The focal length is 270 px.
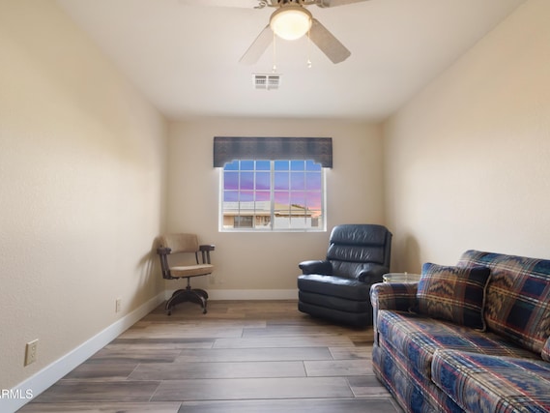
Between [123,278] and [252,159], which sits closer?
[123,278]

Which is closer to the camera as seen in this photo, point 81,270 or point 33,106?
point 33,106

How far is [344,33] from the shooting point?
2.14 m

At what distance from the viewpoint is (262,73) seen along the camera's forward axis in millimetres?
2721

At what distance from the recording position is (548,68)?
5.56ft

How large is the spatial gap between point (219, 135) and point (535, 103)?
336 cm

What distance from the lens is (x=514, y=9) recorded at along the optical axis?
1.91 m

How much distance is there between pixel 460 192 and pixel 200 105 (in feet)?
9.89

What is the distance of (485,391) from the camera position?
984 millimetres

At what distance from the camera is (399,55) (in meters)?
2.43

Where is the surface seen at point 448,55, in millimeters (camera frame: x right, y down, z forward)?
(1540, -1336, 2430)

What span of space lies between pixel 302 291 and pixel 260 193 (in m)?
1.60

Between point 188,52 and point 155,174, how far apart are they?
5.46 feet

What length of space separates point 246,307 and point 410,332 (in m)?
2.35

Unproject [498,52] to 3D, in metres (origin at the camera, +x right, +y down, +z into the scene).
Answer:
(1.67, -1.15, 2.06)

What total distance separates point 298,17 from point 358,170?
2932 mm

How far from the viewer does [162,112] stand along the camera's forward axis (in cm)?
367

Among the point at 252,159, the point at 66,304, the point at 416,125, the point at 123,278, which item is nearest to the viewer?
the point at 66,304

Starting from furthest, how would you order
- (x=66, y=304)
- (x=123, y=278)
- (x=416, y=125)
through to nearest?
(x=416, y=125) > (x=123, y=278) > (x=66, y=304)

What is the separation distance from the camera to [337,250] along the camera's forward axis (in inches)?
141

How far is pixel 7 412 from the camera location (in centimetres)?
147

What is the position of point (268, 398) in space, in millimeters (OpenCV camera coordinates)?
(-42, 1171, 1670)

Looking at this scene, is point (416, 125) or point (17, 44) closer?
point (17, 44)
